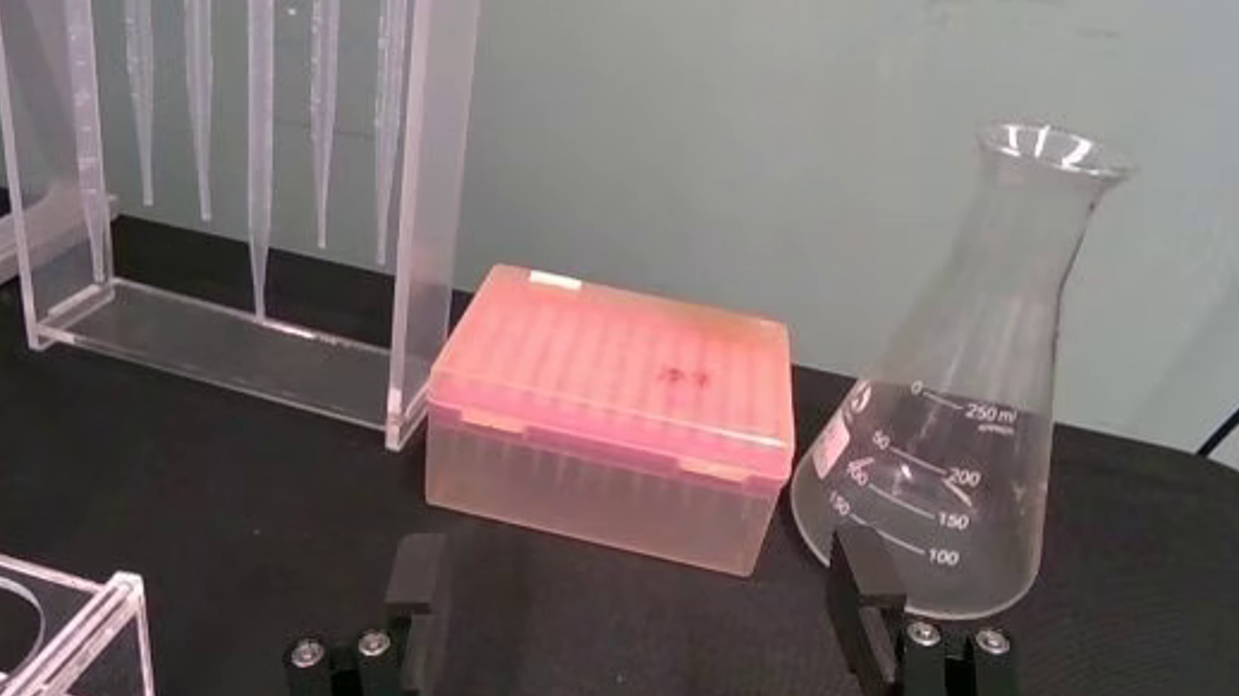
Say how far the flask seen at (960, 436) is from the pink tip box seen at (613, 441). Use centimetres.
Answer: Approximately 10.8 cm
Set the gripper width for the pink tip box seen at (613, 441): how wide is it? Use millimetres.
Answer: Approximately 117 mm
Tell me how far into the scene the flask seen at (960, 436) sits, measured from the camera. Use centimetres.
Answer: Approximately 29.3 cm
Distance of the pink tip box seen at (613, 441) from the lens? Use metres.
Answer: Approximately 0.299 m
